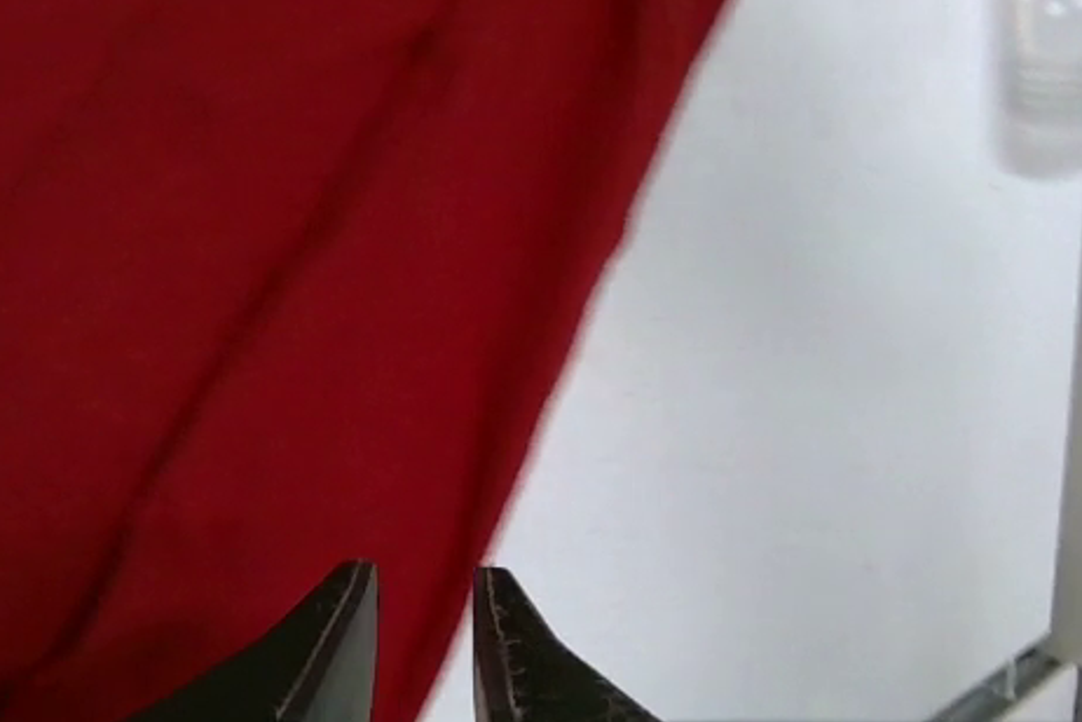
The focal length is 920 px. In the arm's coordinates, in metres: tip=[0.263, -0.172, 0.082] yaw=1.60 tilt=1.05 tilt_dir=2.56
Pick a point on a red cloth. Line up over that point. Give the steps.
Red cloth: at (169, 244)
Where the gripper would land: (209, 538)
Offset right in the picture ≈ -0.009 m
Offset up in the picture ≈ 0.061 m
Picture right, in the arm's axes = (cos(yaw), sin(yaw)) = (cos(1.60), sin(1.60)) = (-0.029, 1.000)
Picture up, in the arm's axes = (-sin(yaw), cos(yaw)) = (-1.000, -0.029)
Move = offset right * picture right + offset up * picture up = -0.009 * (-0.029, 1.000) + 0.061 * (-1.000, -0.029) = (-0.061, -0.011) m
Target = tip + move = (0.263, -0.172) + (-0.061, -0.011) = (0.202, -0.183) m
Distance to move = sqrt((-0.061)^2 + (-0.011)^2) = 0.062 m
Lined up before the move (within 0.02 m)? 0.062 >= 0.02, so no
